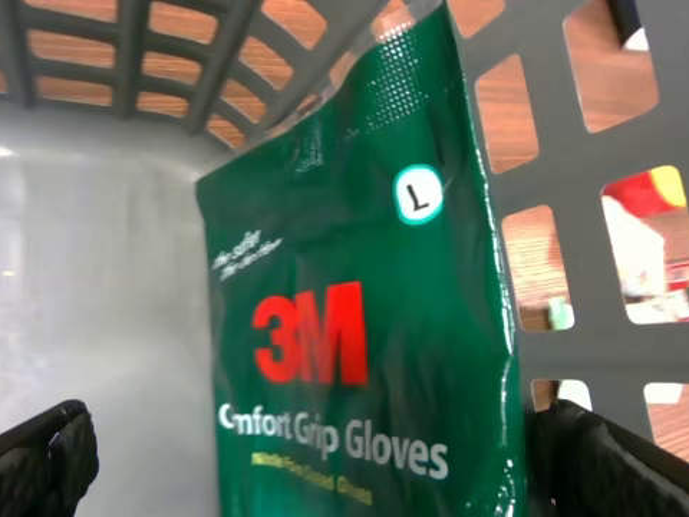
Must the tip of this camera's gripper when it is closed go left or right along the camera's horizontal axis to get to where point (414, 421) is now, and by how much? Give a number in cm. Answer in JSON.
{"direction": "right", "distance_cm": 2.3}

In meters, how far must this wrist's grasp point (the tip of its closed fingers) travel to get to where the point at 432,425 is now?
0.031

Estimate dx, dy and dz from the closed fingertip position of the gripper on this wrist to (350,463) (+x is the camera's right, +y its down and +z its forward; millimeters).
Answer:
(8, 24, 38)

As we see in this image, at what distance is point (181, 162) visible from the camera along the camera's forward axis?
0.209m

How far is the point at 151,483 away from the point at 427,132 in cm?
17.0

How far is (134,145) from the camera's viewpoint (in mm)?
197

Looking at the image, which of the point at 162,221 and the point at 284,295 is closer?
the point at 284,295

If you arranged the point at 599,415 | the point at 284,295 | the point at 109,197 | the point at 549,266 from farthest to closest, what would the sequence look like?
the point at 549,266 > the point at 109,197 > the point at 284,295 > the point at 599,415

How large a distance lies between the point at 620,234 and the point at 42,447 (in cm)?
32.5

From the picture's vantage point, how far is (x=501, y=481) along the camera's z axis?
0.316 ft

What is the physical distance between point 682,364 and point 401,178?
0.070 m

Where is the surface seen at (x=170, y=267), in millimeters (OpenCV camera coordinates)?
(-77, 4, 201)

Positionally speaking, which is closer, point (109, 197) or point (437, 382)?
point (437, 382)

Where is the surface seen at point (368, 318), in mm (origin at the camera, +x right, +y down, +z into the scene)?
(6, 17, 130)

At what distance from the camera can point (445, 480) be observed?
0.107m

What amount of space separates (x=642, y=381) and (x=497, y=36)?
0.250 ft

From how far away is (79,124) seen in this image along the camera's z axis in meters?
0.185

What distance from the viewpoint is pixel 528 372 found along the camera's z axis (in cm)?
10.2

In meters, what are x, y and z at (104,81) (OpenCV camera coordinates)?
(-0.091, -0.067, 0.170)

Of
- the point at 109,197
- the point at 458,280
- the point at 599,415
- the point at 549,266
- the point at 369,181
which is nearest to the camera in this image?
the point at 599,415

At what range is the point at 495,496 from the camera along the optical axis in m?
0.097

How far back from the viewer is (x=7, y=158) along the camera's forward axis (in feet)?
0.571

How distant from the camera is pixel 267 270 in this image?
172 mm

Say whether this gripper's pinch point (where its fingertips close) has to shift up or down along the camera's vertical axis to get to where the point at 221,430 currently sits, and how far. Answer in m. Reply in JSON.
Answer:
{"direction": "down", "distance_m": 0.038}

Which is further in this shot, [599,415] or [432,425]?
[432,425]

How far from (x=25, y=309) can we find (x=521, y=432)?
0.178 meters

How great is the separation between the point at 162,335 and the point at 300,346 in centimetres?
7.5
